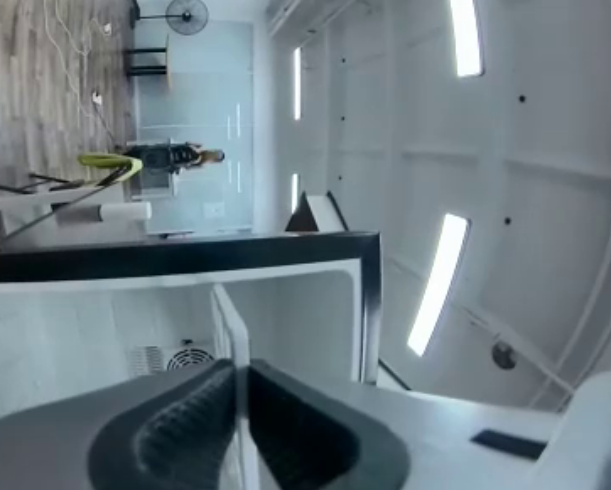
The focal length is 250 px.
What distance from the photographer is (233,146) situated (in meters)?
4.484

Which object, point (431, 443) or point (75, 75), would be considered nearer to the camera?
point (431, 443)

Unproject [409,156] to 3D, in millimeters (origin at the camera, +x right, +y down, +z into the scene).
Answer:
(1376, -1123, 3216)

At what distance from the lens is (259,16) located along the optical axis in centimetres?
386.8

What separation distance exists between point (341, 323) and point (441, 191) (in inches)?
122.61

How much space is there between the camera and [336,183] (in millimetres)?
4817

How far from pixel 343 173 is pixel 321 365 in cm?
458.9

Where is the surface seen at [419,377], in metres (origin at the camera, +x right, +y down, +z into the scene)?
(1.525, 1.689, 3.110)

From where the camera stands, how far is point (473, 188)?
2487 mm

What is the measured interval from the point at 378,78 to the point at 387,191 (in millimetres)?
1682

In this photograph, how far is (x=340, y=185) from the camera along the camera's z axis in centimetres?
470.8

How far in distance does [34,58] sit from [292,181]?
4584 millimetres

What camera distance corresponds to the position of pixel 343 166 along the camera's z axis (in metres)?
4.561

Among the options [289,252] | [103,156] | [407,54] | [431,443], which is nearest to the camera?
[431,443]

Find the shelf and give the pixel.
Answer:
(230, 350)

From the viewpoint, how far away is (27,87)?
2.766 feet

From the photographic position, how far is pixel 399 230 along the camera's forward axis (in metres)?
3.524

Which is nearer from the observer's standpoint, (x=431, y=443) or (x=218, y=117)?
(x=431, y=443)
